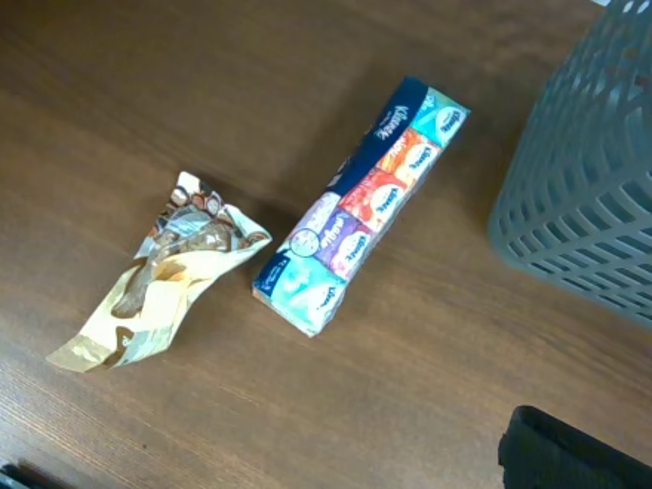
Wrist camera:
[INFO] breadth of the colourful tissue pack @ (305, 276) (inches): 2.7
